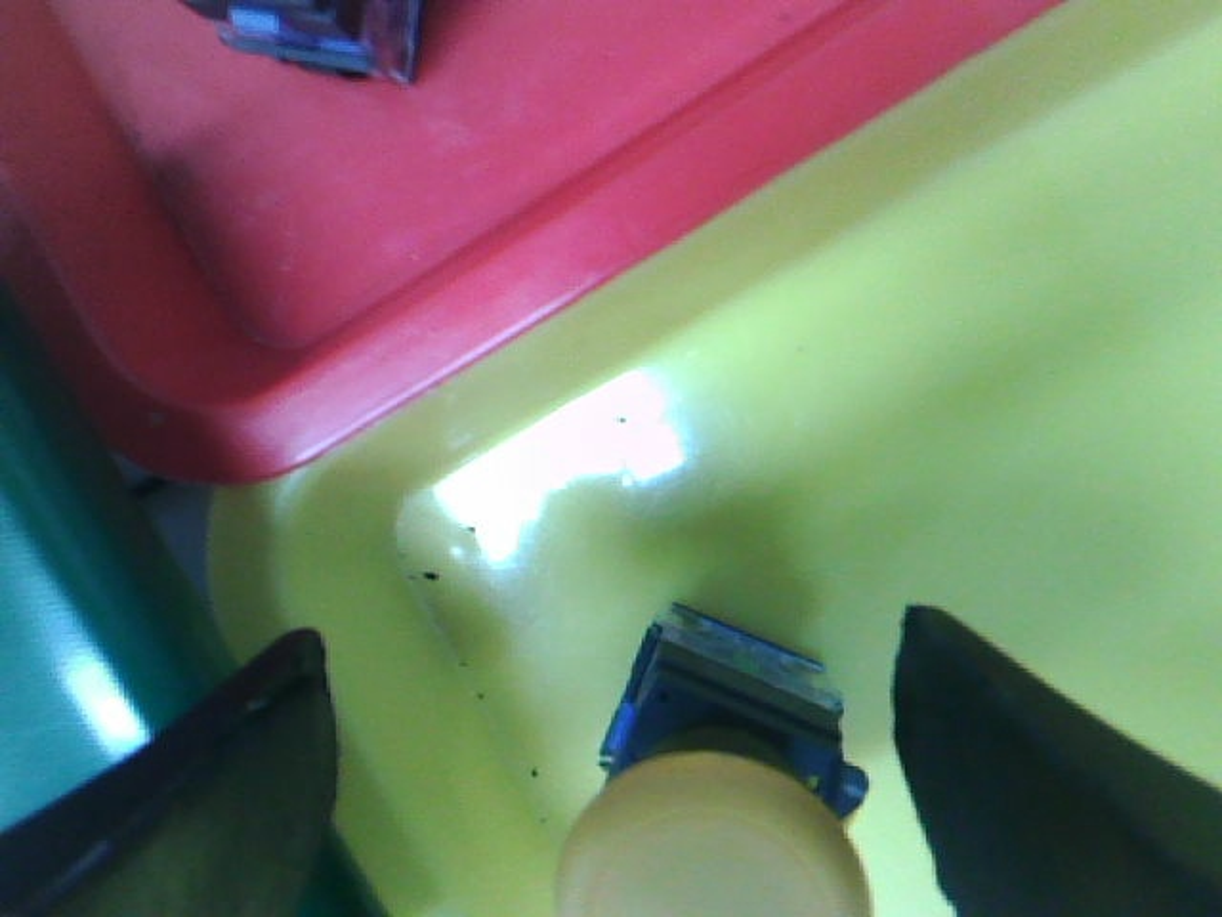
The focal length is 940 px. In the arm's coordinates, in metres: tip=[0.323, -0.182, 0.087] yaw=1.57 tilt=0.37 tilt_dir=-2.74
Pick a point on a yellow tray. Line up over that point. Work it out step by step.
Yellow tray: pixel (923, 377)
Spot straight below the gripper: (677, 594)
Gap right in the image ≈ 0.047 m
Gap up in the image ≈ 0.040 m
Image right, in the arm's axes = (cos(yaw), sin(yaw)) = (cos(1.57), sin(1.57)) = (0.001, 1.000)
Image up, in the arm's axes = (-sin(yaw), cos(yaw)) = (-1.000, 0.001)
Move = gap right · image right + gap up · image up = 0.047 · (0.001, 1.000) + 0.040 · (-1.000, 0.001) = (-0.040, 0.047) m
Target = tip + move = (0.323, -0.182) + (-0.040, 0.047) = (0.283, -0.135) m
Length of the move = √((-0.040)² + 0.047²) = 0.062 m
Lined up before the move (within 0.02 m)? 0.062 ≥ 0.02, so no
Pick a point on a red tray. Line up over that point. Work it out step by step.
Red tray: pixel (264, 249)
Spot straight below the gripper: (677, 594)
Gap right in the image ≈ -0.082 m
Gap up in the image ≈ 0.070 m
Image right, in the arm's axes = (cos(yaw), sin(yaw)) = (cos(1.57), sin(1.57)) = (0.001, 1.000)
Image up, in the arm's axes = (-sin(yaw), cos(yaw)) = (-1.000, 0.001)
Move = gap right · image right + gap up · image up = -0.082 · (0.001, 1.000) + 0.070 · (-1.000, 0.001) = (-0.070, -0.082) m
Target = tip + move = (0.323, -0.182) + (-0.070, -0.082) = (0.253, -0.264) m
Length of the move = √((-0.070)² + (-0.082)²) = 0.108 m
Lined up before the move (within 0.02 m)? 0.108 ≥ 0.02, so no
